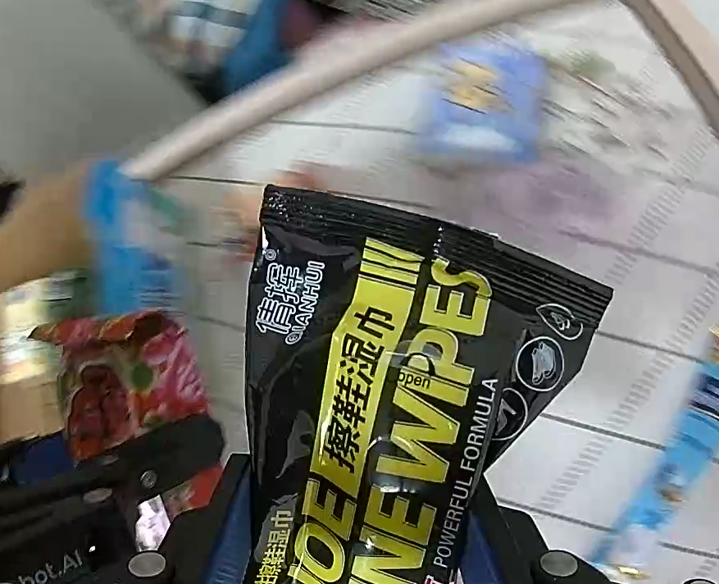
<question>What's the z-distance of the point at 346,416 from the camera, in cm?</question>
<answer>9.8 cm.</answer>
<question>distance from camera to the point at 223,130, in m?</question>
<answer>0.402 m.</answer>
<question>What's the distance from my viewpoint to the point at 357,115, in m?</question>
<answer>0.359 m.</answer>
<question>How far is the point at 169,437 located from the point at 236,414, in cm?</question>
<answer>20.7 cm.</answer>
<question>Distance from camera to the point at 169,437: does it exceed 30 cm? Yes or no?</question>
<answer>No.</answer>
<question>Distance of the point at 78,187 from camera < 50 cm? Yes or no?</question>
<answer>Yes.</answer>
